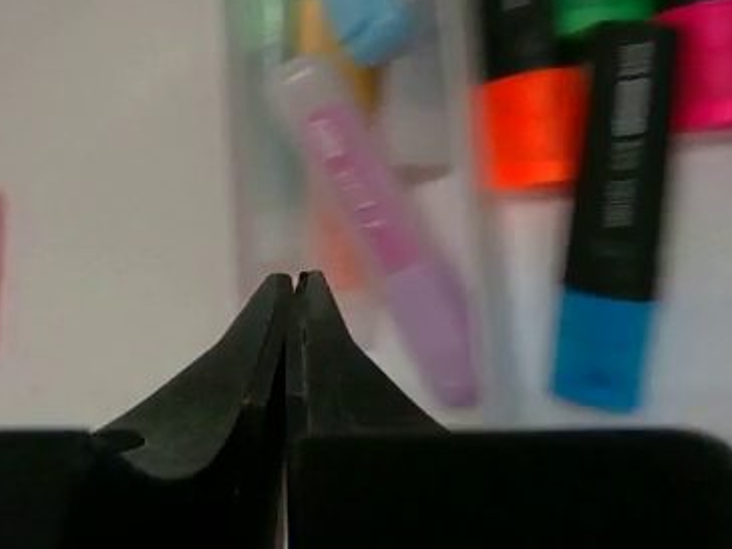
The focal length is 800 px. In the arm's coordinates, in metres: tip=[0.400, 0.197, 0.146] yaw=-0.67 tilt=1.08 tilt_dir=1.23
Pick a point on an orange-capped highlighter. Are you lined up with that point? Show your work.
Orange-capped highlighter: pixel (533, 91)
Where the gripper would land if it went straight down: (484, 283)
Gap right in the picture ≈ 0.017 m
Gap up in the picture ≈ 0.054 m
Picture right, in the arm's axes = (cos(yaw), sin(yaw)) = (cos(-0.67), sin(-0.67)) = (0.784, -0.621)
Picture up, in the arm's axes = (-sin(yaw), cos(yaw)) = (0.621, 0.784)
Move = gap right × picture right + gap up × picture up = 0.017 × (0.784, -0.621) + 0.054 × (0.621, 0.784) = (0.047, 0.032) m
Goal = tip + move = (0.400, 0.197) + (0.047, 0.032) = (0.447, 0.229) m
Distance to move = √(0.047² + 0.032²) = 0.057 m
Lined up (within 0.02 m)? 0.057 ≥ 0.02, so no
